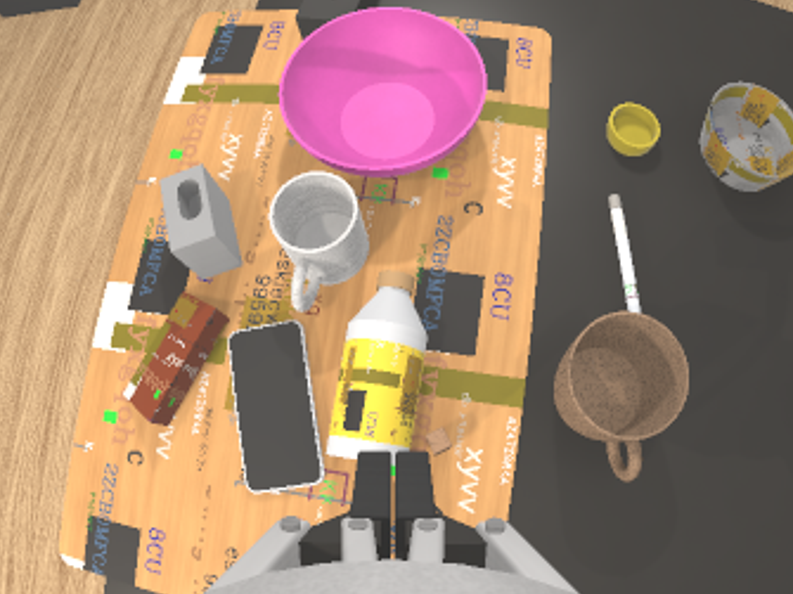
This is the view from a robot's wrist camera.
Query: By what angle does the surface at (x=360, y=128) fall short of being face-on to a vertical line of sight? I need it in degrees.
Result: about 0°
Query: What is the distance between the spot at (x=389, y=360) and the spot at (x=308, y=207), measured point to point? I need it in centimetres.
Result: about 16.5 cm
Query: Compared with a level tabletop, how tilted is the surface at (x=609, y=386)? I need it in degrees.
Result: about 0°
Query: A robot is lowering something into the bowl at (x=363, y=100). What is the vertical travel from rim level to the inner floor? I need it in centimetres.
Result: about 6.3 cm
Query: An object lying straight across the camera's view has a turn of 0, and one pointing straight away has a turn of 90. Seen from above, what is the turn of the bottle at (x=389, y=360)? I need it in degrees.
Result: about 81°
